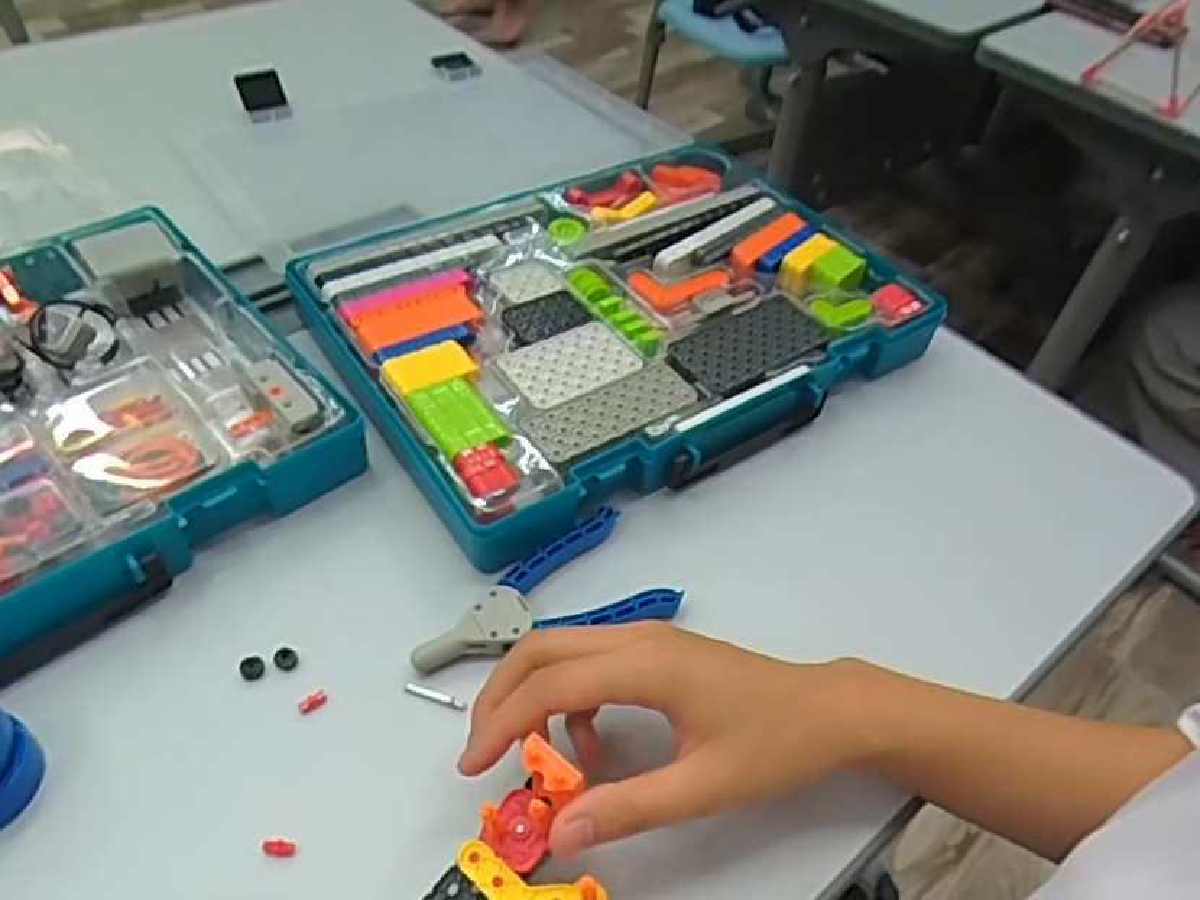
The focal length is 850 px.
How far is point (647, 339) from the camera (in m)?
0.545
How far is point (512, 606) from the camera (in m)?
0.417
